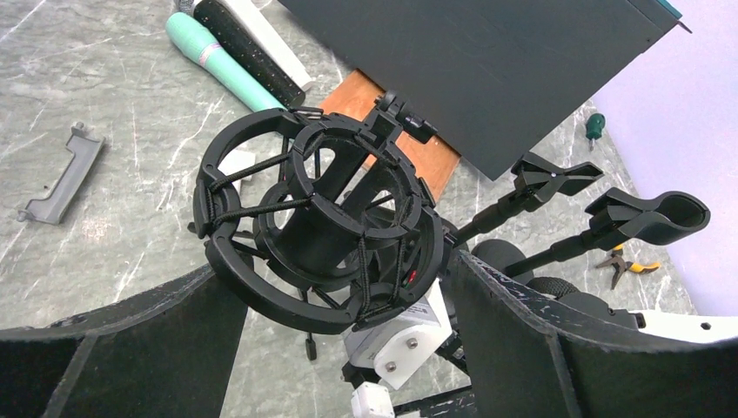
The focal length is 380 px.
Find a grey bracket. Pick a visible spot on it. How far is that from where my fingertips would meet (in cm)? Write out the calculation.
Where the fingertips would meet: pixel (352, 255), depth ≈ 14.9 cm
Grey bracket: pixel (44, 209), depth ≈ 36.6 cm
Ahead = object depth - fingertip depth = 36.6 - 14.9 = 21.7 cm
Right of the fingertips ≈ -31.2 cm
Down from the fingertips ≈ -1.9 cm
Distance = sqrt(ahead^2 + right^2 + down^2) = sqrt(21.7^2 + (-31.2)^2 + (-1.9)^2) = 38.1 cm
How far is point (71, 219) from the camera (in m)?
0.377
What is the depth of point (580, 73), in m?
0.464
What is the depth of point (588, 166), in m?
0.337
